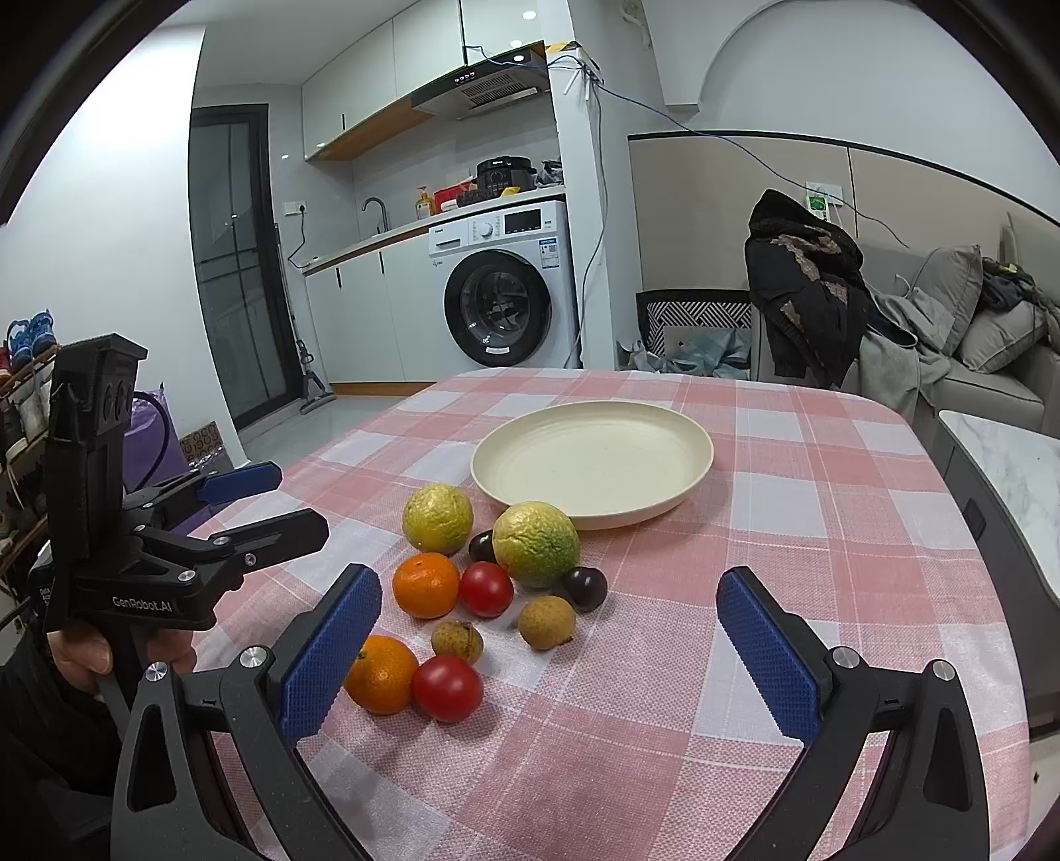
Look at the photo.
<question>how wide would u say the green-yellow round fruit at pixel (535, 539) is</question>
<answer>4.5 cm</answer>
<question>Range to the cream plate at pixel (613, 464)?</question>
<answer>34.4 cm</answer>
<question>closest to cam between the yellow fruit at pixel (454, 638) and the red tomato at pixel (447, 689)?</question>
<answer>The red tomato</answer>
<question>For this image, determine the depth of the green-yellow round fruit at pixel (535, 539).</question>
<answer>20.9 cm</answer>
